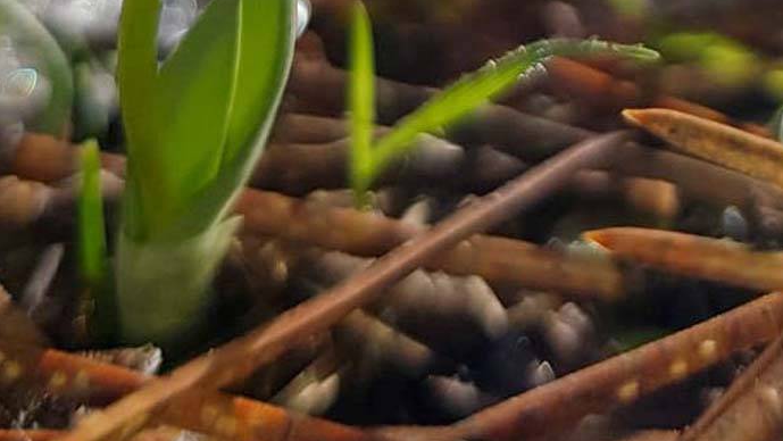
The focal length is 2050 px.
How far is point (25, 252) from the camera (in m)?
0.145
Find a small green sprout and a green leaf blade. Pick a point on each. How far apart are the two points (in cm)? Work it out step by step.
Small green sprout: pixel (457, 96), depth ≈ 14.4 cm
Green leaf blade: pixel (219, 18), depth ≈ 13.6 cm
Difference across the image ≈ 1.7 cm
Depth difference = 14.4 - 13.6 = 0.8 cm
Total distance = √(difference across the image² + depth difference²) = √(1.7² + 0.8²) = 1.9 cm
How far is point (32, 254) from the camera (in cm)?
14.5
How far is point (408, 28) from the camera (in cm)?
19.3
